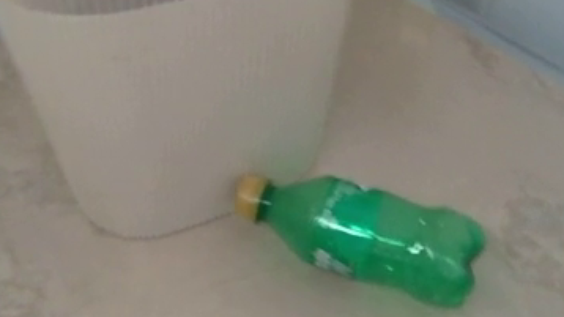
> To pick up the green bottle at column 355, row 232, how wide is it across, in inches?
Approx. 2.3in
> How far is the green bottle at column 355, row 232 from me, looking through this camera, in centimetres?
Approx. 38.7cm
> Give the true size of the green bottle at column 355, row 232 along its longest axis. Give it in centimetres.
Approx. 15.6cm
